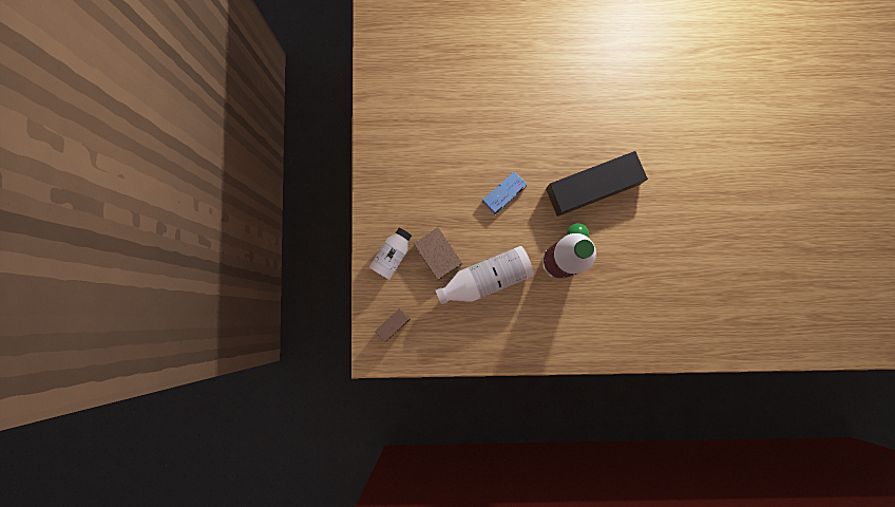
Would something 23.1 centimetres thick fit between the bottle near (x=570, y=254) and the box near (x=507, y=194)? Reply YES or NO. NO.
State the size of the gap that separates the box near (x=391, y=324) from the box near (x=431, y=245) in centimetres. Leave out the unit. 9.0
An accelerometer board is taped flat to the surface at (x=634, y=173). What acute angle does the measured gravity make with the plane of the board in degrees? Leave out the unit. 90
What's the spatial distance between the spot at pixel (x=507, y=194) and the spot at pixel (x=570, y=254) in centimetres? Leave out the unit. 22.4
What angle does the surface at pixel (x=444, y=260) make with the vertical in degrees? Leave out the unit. 90
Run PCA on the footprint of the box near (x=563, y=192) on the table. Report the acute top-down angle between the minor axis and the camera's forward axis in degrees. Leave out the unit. 21
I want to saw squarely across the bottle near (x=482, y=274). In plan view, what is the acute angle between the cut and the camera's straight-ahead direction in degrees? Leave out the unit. 22
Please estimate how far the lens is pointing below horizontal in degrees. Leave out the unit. 83
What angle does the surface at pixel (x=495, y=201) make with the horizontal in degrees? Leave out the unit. 1
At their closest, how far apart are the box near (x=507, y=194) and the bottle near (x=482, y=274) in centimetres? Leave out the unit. 7.9
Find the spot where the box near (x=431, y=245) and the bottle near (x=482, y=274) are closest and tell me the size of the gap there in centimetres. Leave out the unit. 1.0
